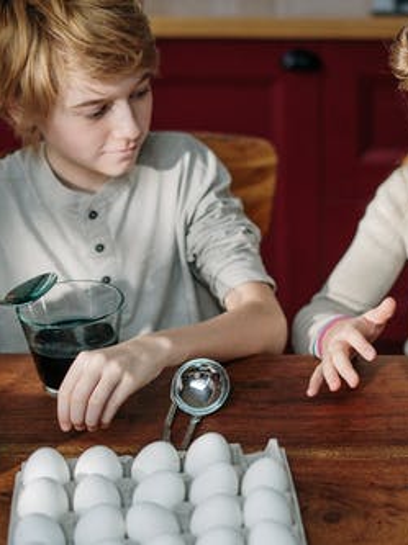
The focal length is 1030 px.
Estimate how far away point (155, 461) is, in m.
1.062
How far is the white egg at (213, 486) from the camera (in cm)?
102.4
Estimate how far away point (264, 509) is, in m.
0.984
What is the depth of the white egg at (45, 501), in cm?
100.2
